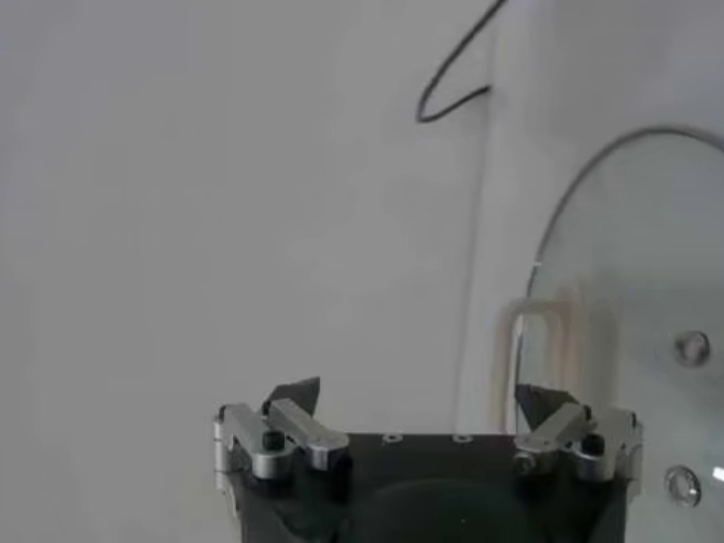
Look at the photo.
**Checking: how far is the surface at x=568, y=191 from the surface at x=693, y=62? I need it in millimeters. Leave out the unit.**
122

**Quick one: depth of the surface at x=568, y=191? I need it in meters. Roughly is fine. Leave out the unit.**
0.34

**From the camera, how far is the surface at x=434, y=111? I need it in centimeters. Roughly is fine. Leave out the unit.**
63

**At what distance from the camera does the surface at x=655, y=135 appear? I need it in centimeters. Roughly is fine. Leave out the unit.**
25

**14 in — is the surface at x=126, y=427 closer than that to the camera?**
No.

